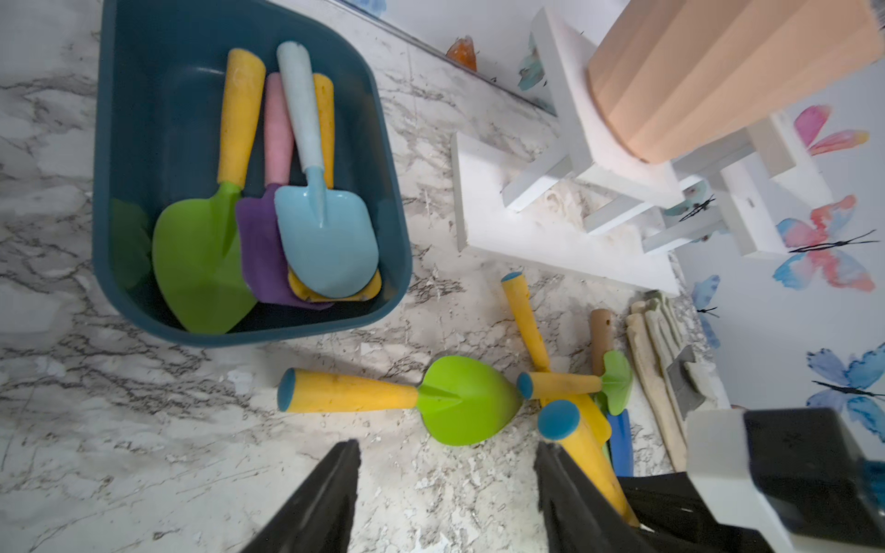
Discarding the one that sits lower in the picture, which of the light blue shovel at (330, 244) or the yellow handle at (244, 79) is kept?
the yellow handle
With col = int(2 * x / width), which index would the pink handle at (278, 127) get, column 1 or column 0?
column 0
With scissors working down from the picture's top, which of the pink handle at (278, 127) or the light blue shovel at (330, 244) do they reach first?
the pink handle
